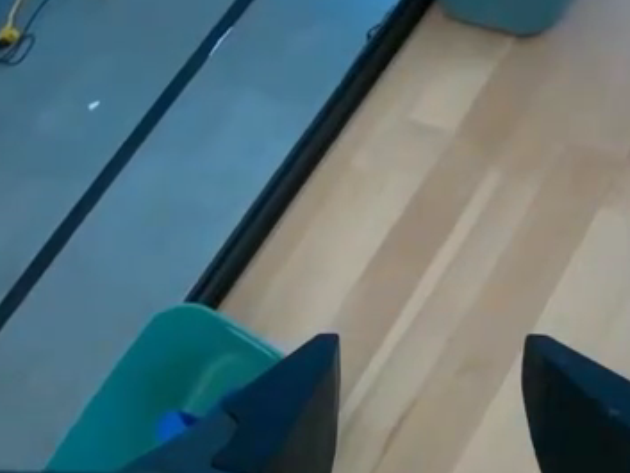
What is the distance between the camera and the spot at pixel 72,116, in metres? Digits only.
2.057

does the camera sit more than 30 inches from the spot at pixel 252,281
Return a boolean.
false

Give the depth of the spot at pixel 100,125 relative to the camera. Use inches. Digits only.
78.2

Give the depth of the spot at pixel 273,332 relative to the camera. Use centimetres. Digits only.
48.2

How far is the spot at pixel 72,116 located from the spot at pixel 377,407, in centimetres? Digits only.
191.9

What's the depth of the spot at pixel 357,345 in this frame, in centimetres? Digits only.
45.1

